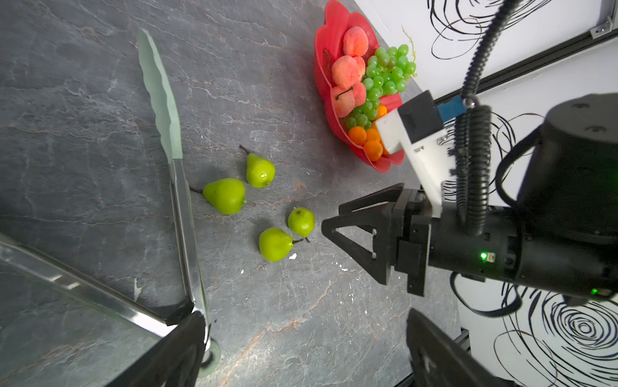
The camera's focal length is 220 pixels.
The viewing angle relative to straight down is 45°.
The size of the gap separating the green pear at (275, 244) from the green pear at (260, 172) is 39 mm.
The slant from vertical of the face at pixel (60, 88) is 90°.
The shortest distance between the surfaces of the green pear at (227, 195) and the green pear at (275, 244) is 36 mm.
